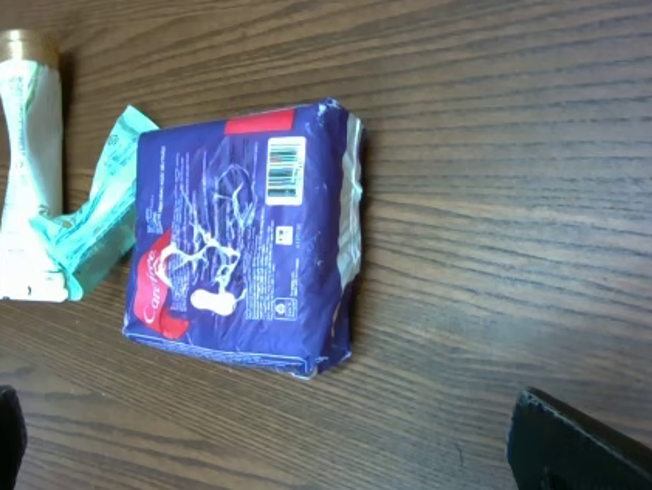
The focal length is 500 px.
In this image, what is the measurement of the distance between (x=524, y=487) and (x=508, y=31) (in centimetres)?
23.6

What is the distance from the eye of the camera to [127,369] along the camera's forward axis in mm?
341

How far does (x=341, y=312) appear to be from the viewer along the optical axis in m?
0.256

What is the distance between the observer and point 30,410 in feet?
1.236

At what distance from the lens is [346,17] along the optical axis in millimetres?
303

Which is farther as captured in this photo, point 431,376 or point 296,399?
point 296,399

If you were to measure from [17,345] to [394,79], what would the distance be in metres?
0.359

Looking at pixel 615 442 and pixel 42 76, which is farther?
pixel 42 76

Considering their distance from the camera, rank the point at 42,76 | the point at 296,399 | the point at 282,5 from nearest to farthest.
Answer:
the point at 296,399 → the point at 282,5 → the point at 42,76

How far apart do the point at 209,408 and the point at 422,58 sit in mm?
243

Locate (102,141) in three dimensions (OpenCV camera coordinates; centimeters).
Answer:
(-17.6, -8.1, 37.6)

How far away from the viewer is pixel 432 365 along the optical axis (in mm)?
263

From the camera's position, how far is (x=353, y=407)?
276 millimetres

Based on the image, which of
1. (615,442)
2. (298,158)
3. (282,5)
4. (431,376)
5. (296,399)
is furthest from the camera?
(282,5)

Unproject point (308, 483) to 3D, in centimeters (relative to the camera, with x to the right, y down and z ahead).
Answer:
(-1.0, 13.1, 28.1)

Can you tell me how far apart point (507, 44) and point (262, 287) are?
176 mm

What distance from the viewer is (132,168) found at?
30.8 centimetres

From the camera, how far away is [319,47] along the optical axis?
0.308 m

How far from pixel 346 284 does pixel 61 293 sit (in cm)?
20.4

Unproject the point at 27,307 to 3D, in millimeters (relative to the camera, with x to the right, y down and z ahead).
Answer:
(-248, 53, 391)

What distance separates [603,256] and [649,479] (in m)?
0.193

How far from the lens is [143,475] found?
1.071 ft
